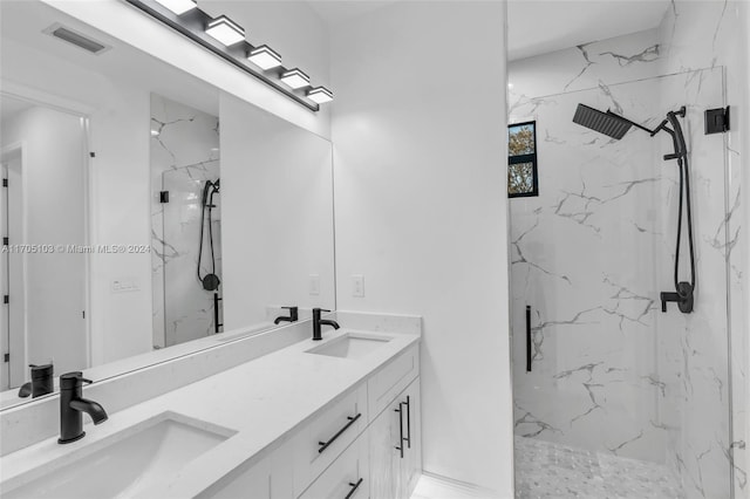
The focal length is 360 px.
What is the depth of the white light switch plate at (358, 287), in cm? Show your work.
Edges: (358, 274), (358, 297)
Physical size ≈ 13.0 cm
Size in the image = 297 − 274 = 23 px
Distance = focal length × physical size ÷ size in the image = 360 × 13.0 ÷ 23 = 203.5 cm
